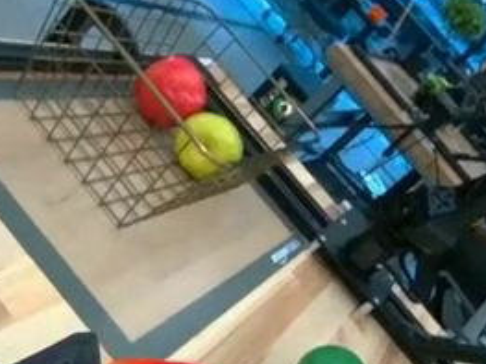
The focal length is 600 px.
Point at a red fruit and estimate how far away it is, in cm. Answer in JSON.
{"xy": [172, 72], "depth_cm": 65.4}
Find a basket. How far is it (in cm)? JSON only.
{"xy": [124, 156], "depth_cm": 62.1}
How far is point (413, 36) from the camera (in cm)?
392.8
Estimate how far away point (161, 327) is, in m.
0.498
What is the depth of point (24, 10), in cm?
241.3
